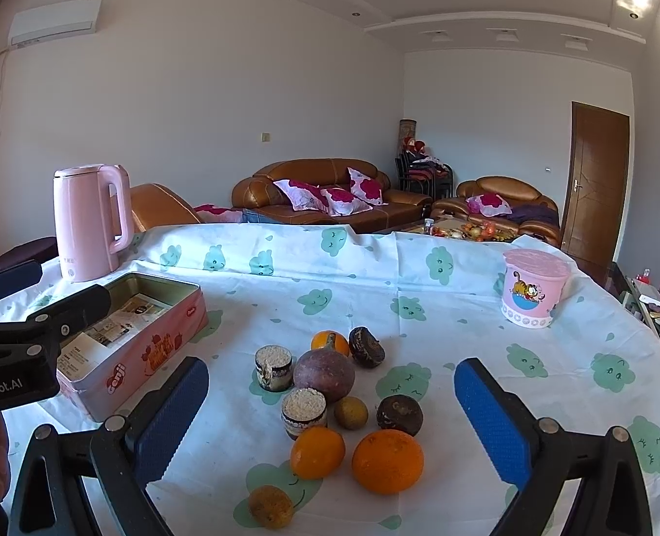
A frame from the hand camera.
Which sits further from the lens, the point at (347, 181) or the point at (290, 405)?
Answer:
the point at (347, 181)
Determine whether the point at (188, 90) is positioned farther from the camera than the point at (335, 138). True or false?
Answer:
false
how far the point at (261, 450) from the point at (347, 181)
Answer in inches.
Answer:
124.6 inches
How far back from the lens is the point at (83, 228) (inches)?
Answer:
16.3 inches
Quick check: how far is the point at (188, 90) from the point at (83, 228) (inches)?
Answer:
88.1 inches
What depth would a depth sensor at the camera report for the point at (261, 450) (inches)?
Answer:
7.4 inches
